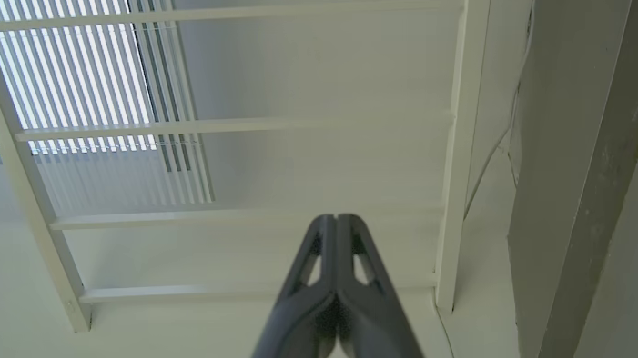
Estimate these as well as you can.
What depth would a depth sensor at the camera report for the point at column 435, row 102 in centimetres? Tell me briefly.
Somewhere near 106.3 centimeters.
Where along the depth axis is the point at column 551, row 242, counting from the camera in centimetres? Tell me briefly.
It's about 84.8 centimeters away.
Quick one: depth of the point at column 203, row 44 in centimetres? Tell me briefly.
It's 98.5 centimeters away.
